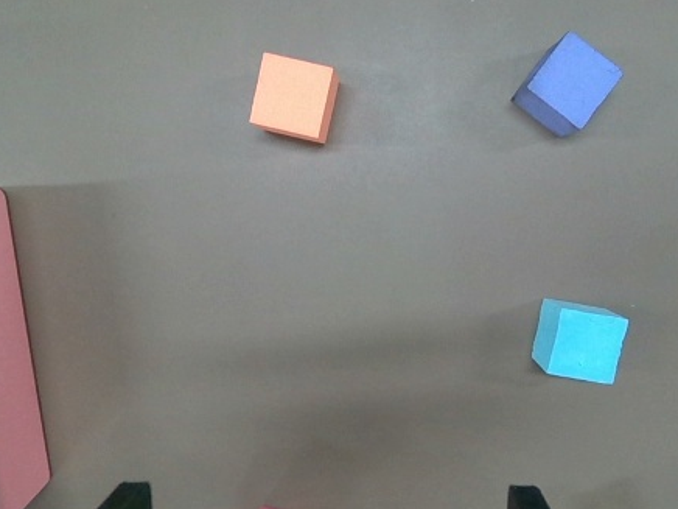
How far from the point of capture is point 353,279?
576 millimetres

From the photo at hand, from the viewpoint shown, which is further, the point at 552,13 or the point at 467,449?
the point at 467,449

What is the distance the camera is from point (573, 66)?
1.603 feet

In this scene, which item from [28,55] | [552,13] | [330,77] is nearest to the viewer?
[330,77]

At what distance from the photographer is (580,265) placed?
1.838 ft

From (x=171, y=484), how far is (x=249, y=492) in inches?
3.10

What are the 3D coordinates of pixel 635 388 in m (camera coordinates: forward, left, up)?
(0.566, -0.288, -0.130)

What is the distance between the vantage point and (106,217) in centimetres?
58.8

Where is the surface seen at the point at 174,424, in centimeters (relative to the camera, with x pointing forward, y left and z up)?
(60.0, 16.2, -16.8)

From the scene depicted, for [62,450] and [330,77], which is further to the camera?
[62,450]

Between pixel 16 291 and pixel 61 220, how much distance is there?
0.080 metres

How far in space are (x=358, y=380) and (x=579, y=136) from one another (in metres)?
0.311

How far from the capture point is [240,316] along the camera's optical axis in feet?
1.925

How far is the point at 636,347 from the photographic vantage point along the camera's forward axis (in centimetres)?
56.3

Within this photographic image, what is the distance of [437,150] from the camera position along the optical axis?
1.841ft

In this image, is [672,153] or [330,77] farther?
[672,153]

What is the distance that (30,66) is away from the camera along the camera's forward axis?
0.581 metres

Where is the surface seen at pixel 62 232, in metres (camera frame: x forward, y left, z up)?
(0.592, 0.264, 0.020)

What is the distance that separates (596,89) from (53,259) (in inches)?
20.41

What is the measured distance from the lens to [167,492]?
60.7 cm

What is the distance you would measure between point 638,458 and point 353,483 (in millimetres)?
282

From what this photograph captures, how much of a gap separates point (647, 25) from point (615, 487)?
44.2 cm

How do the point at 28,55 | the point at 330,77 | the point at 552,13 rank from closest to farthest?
the point at 330,77
the point at 552,13
the point at 28,55
